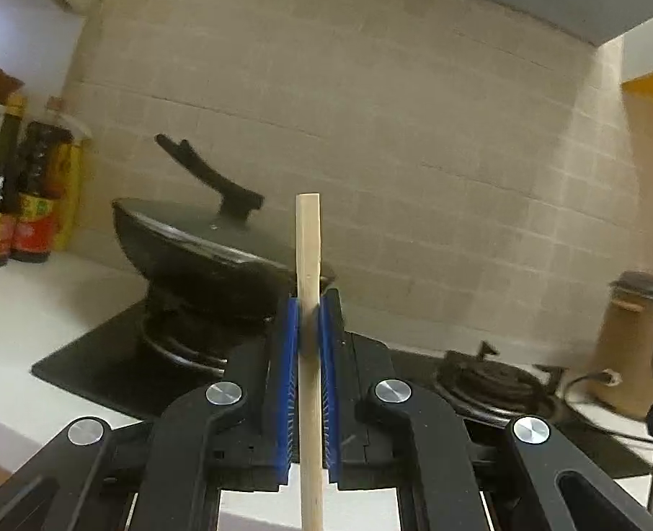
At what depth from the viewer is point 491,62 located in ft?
2.730

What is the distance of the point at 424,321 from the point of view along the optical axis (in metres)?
0.900

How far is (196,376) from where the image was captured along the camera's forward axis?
1.590 ft

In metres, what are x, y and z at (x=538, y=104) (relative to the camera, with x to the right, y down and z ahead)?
(0.473, -0.338, 0.850)

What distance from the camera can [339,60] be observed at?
0.816m

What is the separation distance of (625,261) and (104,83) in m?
1.269

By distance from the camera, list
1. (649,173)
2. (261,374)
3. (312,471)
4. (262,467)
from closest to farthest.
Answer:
(262,467) < (261,374) < (312,471) < (649,173)

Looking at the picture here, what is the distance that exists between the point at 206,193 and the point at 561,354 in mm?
870

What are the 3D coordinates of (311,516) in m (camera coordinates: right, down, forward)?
(-0.004, 0.079, 0.123)

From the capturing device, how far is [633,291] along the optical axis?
0.662 meters

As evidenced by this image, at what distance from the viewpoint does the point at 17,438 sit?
0.880 feet

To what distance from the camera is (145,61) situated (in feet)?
2.595

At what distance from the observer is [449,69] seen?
0.830 m

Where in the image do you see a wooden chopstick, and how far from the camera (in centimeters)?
(309, 296), 12.8 centimeters

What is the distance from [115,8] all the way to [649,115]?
4.325ft

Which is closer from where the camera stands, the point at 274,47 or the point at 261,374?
the point at 261,374

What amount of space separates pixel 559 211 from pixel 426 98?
15.38 inches

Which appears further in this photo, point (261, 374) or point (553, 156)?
point (553, 156)
